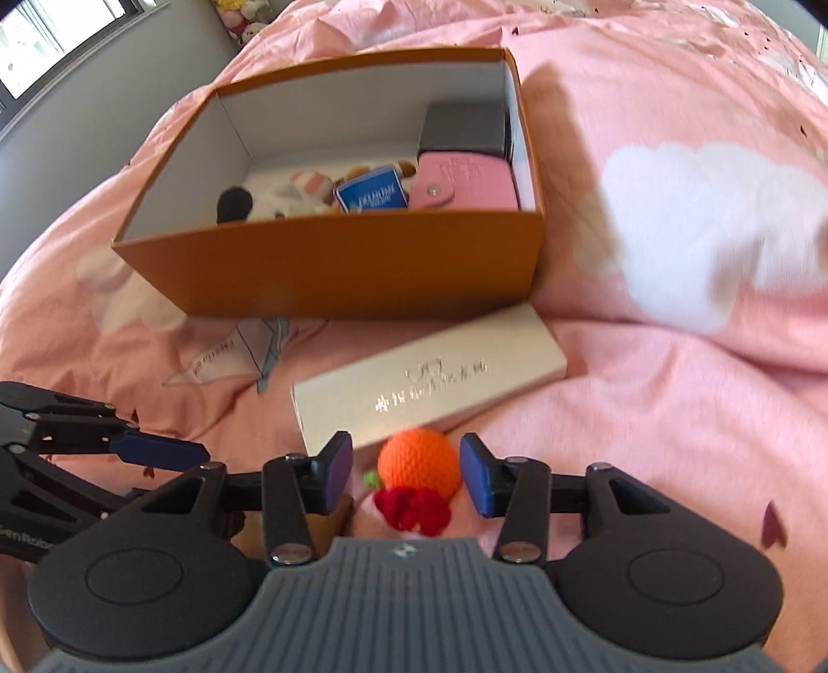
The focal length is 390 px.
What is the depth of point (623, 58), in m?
0.209
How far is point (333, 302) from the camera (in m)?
0.271
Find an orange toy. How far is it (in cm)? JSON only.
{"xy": [419, 461], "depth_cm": 18.0}
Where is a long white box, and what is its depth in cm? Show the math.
Position in the image: (430, 378)
Edge pixels: (300, 428), (553, 338)
Span in the image = sqrt((553 - 300)^2 + (428 - 338)^2) = 269 px
Actual span ≈ 15.5 cm
Distance = focal length * actual span / span in the image = 390 * 15.5 / 269 = 22.5 cm
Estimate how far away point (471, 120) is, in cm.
29.1
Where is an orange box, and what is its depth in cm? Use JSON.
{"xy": [331, 269], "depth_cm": 23.4}
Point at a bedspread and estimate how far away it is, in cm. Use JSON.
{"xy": [647, 414], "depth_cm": 14.4}
